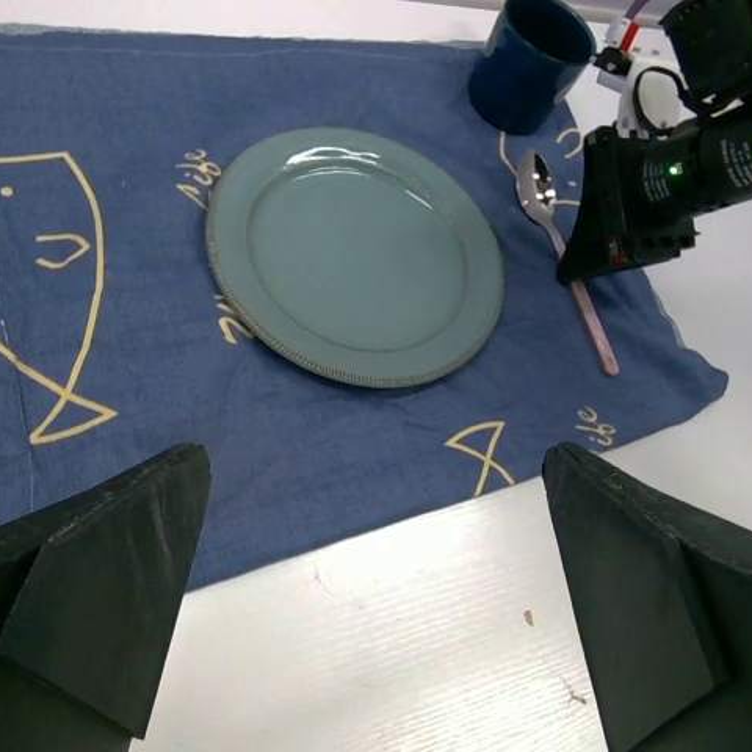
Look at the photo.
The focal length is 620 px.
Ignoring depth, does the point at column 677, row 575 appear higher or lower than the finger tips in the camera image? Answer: Lower.
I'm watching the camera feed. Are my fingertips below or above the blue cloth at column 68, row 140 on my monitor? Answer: Below.
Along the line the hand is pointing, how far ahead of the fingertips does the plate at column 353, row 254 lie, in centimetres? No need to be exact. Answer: 27 centimetres.
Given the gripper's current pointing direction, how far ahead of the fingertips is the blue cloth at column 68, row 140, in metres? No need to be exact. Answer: 0.31 metres.
